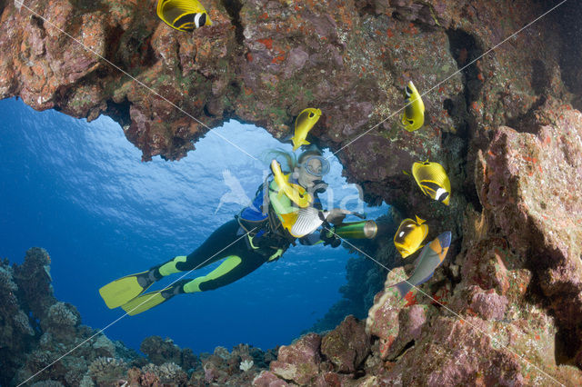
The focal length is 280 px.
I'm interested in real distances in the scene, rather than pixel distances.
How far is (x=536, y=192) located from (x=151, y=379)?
5.78 m

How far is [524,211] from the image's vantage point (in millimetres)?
2379

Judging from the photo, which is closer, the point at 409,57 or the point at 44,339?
the point at 409,57

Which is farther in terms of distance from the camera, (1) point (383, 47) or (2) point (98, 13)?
(1) point (383, 47)

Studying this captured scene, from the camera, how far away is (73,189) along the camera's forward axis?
34.1 m

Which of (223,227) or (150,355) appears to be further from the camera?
(150,355)

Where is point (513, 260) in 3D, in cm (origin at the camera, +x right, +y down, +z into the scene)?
(202, 61, 249)

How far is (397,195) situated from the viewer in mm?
5117

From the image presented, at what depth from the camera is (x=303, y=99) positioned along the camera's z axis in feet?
15.6

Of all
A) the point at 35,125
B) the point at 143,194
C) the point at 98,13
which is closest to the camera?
the point at 98,13

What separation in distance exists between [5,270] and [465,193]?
13.1 m

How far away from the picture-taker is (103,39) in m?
3.56

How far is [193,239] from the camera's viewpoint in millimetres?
39000

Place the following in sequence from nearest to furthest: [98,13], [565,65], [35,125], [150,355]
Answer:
[98,13]
[565,65]
[150,355]
[35,125]

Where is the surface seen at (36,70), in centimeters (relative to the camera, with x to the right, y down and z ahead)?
(-325, -157, 351)

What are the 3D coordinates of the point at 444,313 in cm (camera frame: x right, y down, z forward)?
(143, 113, 257)

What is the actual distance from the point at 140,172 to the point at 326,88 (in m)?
28.1

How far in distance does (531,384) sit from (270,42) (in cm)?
481

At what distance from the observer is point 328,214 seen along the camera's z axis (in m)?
3.18

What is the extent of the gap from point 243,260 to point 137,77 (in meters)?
4.06

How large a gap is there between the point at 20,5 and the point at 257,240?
4.61 meters

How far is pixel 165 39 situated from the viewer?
3.98 metres

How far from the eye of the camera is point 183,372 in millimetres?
5242
